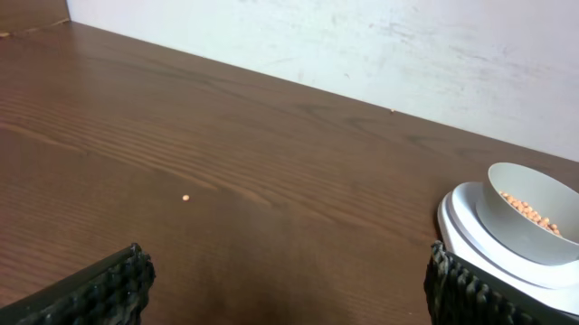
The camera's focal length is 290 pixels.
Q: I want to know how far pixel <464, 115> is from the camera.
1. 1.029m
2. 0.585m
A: 2.
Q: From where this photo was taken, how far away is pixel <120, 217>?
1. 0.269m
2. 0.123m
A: 1.
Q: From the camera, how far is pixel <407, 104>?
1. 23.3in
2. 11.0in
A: 1.
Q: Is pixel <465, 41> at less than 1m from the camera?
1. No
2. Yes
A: 2.
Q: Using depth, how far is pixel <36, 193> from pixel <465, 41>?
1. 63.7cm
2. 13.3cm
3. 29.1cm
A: 1.
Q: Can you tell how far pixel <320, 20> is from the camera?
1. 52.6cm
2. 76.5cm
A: 1.
